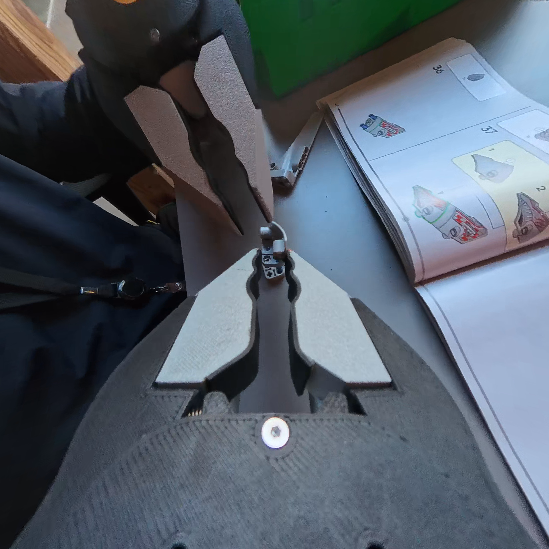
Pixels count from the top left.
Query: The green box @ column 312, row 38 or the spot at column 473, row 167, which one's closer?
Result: The spot at column 473, row 167.
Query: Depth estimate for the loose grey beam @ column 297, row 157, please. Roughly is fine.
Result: About 20cm.
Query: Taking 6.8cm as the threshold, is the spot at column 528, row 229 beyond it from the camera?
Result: Yes.
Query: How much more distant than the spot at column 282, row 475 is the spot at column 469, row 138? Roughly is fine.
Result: About 12cm.
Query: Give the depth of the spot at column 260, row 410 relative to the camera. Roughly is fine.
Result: About 16cm.
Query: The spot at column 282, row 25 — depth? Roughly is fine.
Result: About 18cm.
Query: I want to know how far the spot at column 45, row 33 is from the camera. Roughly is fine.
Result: About 61cm.
